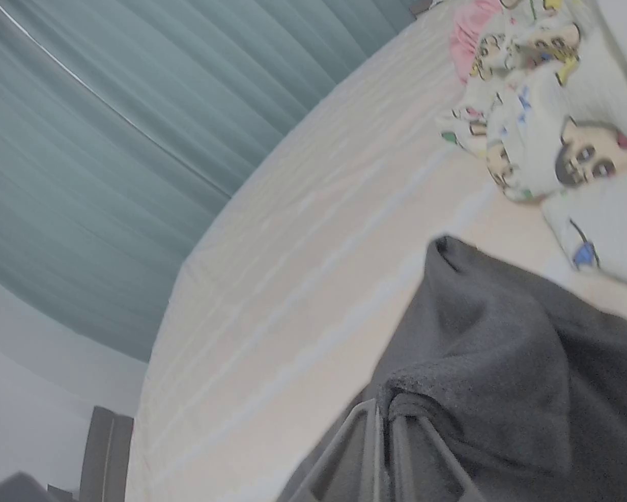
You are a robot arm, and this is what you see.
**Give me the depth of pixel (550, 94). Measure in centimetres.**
8.8

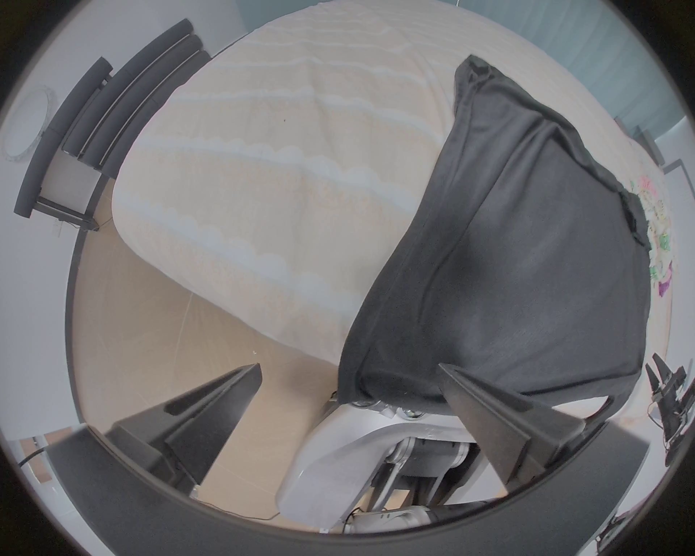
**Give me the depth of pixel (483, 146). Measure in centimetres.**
11.1

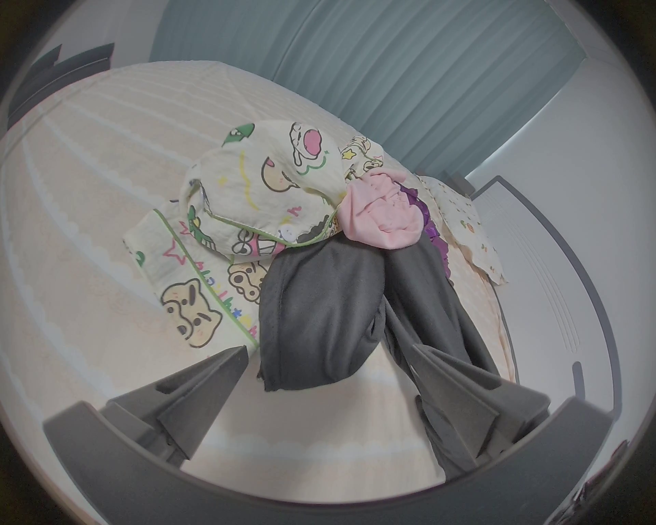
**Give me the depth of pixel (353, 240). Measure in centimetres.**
19.4

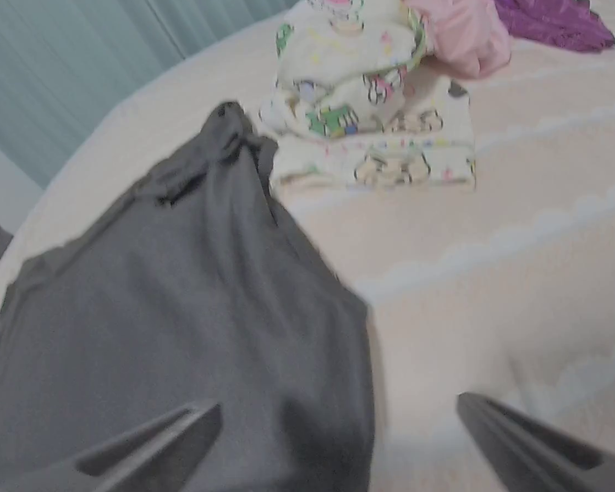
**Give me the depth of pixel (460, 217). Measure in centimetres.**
14.5

